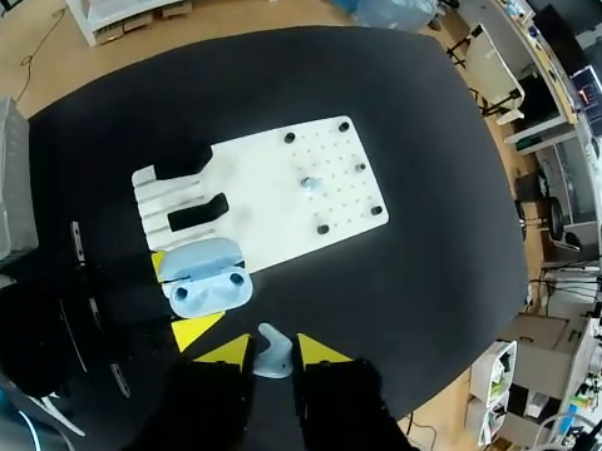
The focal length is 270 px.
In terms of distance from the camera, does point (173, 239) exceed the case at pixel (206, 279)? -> yes
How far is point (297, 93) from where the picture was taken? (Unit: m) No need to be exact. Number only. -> 0.34
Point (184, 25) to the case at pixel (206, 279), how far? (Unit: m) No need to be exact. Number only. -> 1.61
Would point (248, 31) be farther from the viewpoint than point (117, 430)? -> yes
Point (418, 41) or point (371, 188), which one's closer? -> point (371, 188)
